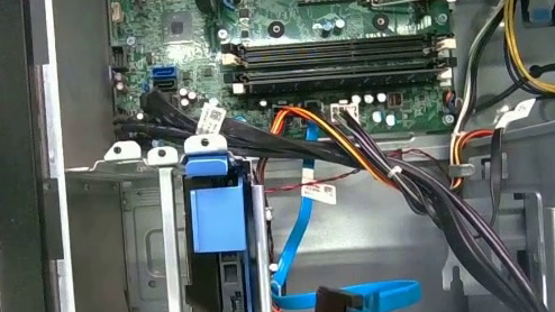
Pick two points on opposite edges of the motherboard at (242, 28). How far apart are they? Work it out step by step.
Real span ≈ 24.3 cm
Endpoints: (111, 28), (449, 28)
Apparent span = 449 − 111 = 338 px
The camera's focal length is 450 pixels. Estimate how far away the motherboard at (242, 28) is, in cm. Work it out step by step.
Depth = focal length × real span / apparent span = 450 × 24.3 / 338 = 32.4 cm
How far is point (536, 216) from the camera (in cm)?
23.7
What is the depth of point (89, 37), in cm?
26.8
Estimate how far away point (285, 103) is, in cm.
30.2
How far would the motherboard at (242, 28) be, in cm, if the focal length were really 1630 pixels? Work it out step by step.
Depth = focal length × real span / apparent span = 1630 × 24.3 / 338 = 117.2 cm
